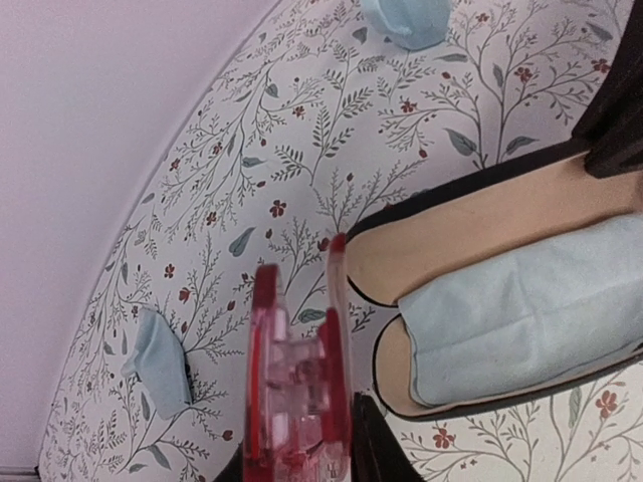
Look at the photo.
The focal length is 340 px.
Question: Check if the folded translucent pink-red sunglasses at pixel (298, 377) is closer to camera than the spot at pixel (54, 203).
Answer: Yes.

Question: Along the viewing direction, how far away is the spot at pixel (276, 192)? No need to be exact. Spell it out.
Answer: Thirty centimetres.

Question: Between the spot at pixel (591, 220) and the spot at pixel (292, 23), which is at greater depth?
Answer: The spot at pixel (292, 23).

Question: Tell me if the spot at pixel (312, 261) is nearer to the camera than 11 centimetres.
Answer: No.

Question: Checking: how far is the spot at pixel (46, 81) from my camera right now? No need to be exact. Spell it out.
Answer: Twenty-nine centimetres.

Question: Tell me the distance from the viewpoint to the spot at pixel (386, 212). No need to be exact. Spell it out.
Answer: Fourteen centimetres.

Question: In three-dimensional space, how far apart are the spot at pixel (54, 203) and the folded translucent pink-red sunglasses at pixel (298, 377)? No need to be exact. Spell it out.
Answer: Forty-five centimetres.

